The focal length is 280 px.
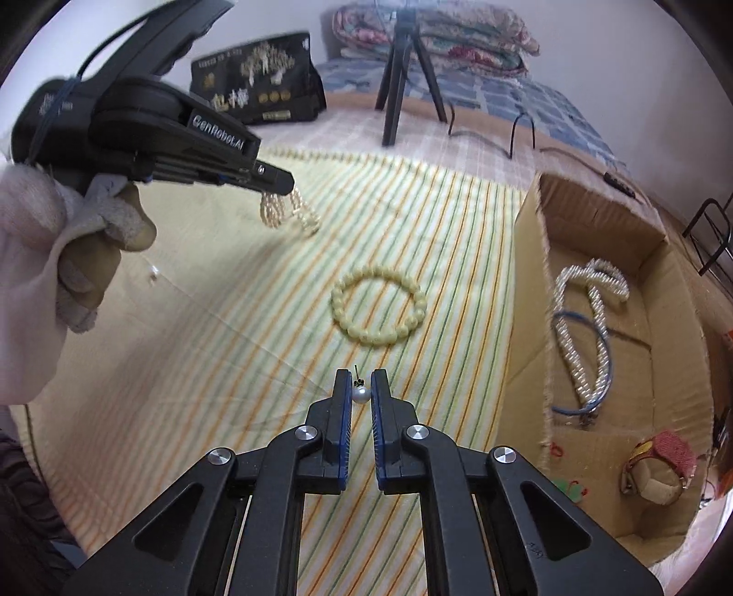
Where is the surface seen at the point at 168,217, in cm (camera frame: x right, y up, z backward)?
(-20.9, 9.5, -24.5)

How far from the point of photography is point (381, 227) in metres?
0.22

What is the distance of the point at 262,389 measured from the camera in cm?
15.4

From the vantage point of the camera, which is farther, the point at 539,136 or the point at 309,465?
the point at 539,136

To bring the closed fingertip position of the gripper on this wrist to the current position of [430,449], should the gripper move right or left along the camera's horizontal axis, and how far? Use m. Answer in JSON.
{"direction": "right", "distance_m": 0.018}

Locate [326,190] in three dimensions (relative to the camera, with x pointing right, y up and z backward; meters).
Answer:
(-0.032, 0.106, -0.247)

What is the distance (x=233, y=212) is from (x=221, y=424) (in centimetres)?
19.0

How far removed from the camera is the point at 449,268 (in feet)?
0.64

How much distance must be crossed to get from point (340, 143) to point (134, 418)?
351 millimetres

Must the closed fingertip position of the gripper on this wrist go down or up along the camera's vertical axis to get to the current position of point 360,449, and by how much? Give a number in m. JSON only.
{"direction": "down", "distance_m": 0.040}

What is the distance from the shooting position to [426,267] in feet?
0.64

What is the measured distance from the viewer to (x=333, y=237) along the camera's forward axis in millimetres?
215

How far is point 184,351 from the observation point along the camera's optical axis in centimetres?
16.7

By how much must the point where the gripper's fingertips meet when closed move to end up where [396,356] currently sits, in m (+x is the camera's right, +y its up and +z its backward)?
(0.020, 0.006, -0.033)

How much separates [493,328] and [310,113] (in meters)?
0.38

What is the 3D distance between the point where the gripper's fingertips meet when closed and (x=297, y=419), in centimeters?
4.8

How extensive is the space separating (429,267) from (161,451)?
0.23m

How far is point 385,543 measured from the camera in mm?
108

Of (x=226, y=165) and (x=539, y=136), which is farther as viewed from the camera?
(x=539, y=136)

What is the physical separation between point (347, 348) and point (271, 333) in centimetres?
5.0

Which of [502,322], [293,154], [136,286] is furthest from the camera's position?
[293,154]

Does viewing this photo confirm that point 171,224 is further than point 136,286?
Yes

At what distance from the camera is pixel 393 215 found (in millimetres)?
227

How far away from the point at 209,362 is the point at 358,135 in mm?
315

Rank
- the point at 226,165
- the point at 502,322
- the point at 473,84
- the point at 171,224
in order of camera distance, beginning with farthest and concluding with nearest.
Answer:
the point at 473,84 > the point at 171,224 > the point at 502,322 > the point at 226,165

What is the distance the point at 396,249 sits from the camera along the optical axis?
20.6 cm

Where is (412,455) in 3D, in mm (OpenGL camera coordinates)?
(15, -44, -73)
